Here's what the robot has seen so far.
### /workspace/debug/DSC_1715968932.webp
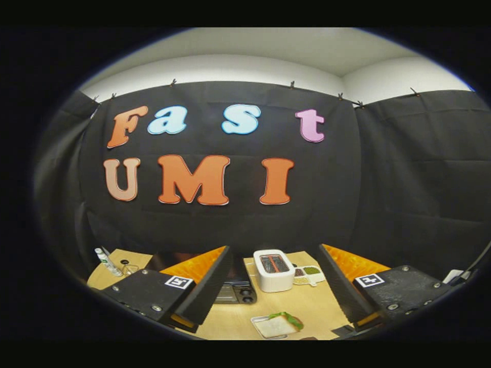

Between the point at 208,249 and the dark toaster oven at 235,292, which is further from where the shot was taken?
point at 208,249

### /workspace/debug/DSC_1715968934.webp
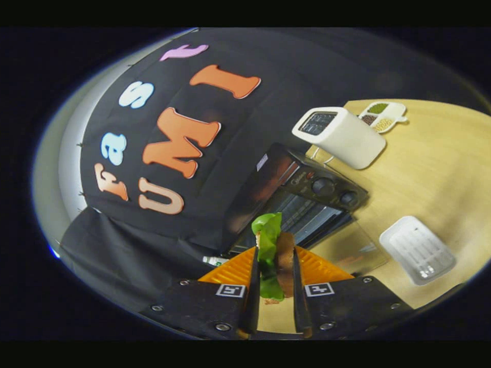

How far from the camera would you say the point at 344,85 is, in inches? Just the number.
20.0

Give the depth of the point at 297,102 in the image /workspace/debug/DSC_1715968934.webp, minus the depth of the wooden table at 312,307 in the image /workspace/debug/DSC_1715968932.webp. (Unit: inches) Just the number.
7.5

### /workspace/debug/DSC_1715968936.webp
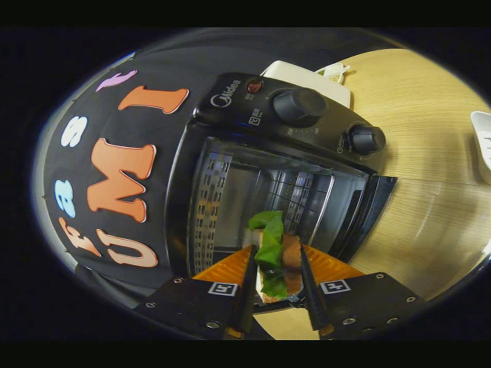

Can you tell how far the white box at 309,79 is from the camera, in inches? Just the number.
6.7

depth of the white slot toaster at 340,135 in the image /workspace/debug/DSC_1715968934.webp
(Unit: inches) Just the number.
10.7

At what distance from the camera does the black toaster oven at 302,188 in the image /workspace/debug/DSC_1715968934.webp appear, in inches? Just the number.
9.8

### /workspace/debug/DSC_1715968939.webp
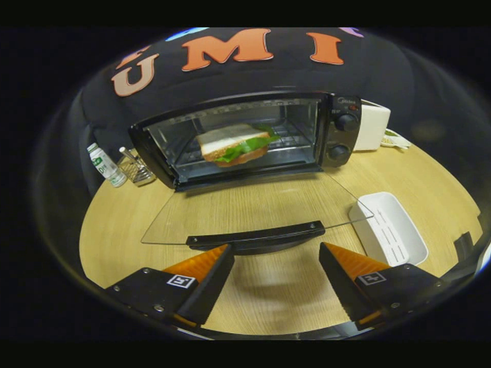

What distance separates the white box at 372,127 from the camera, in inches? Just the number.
10.9

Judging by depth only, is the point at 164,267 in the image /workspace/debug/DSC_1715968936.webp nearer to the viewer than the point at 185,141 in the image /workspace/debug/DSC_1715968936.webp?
No.

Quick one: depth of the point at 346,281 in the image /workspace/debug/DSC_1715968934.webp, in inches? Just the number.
2.5

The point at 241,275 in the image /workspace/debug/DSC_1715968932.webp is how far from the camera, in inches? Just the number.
18.1

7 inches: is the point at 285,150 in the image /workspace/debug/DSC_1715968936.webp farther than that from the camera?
No.

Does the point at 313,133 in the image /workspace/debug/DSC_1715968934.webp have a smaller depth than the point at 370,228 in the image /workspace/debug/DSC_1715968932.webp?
Yes.

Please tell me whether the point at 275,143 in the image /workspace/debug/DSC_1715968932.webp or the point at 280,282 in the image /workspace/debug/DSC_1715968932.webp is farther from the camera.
point at 275,143 in the image /workspace/debug/DSC_1715968932.webp

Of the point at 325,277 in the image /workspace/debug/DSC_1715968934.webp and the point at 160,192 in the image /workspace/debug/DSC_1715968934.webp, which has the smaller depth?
point at 325,277 in the image /workspace/debug/DSC_1715968934.webp

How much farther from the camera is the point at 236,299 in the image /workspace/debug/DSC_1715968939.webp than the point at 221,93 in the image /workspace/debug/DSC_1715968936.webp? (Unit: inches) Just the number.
3.1

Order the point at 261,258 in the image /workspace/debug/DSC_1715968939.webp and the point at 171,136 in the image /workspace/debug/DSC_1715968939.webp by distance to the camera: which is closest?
point at 261,258 in the image /workspace/debug/DSC_1715968939.webp

